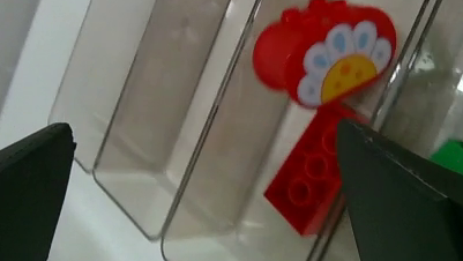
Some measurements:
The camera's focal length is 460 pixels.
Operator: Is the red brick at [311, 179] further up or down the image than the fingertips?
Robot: Down
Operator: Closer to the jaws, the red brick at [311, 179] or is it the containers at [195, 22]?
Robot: The red brick
